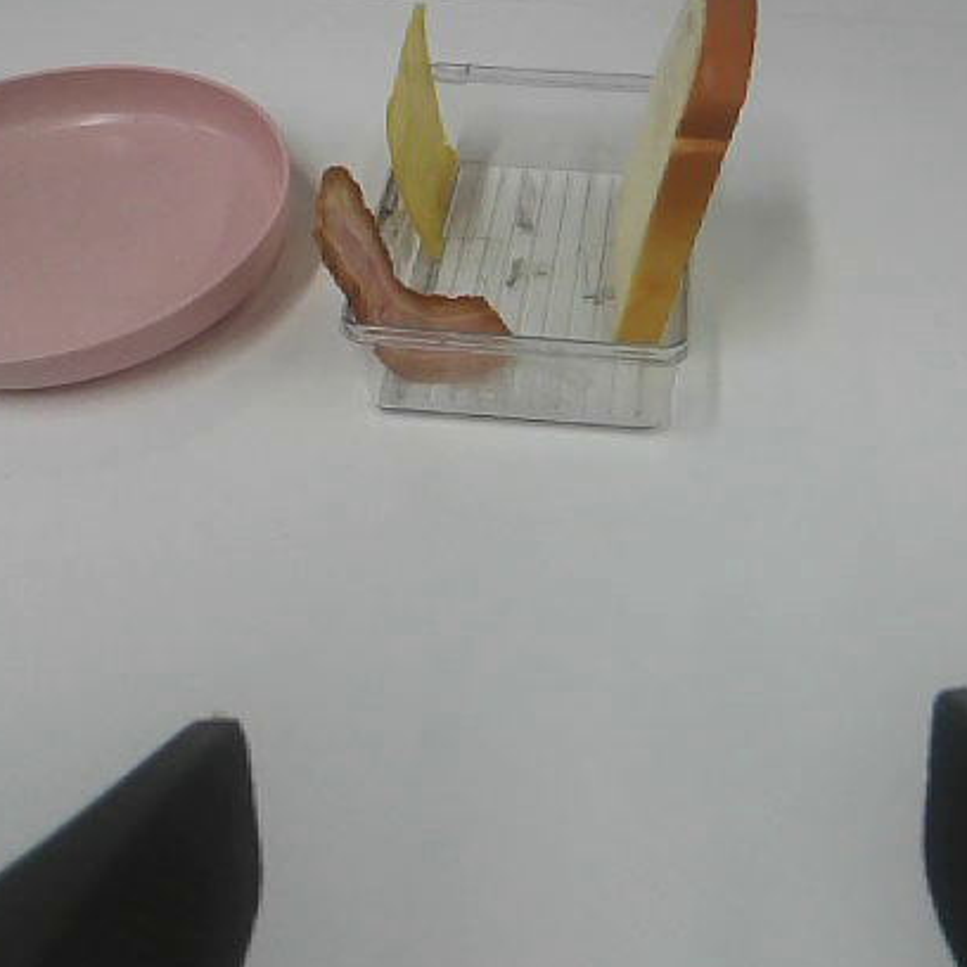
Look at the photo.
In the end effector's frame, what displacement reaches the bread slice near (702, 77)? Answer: Right by 5.2 cm / up by 5.5 cm / forward by 33.3 cm.
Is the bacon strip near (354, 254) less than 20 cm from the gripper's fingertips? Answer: No.
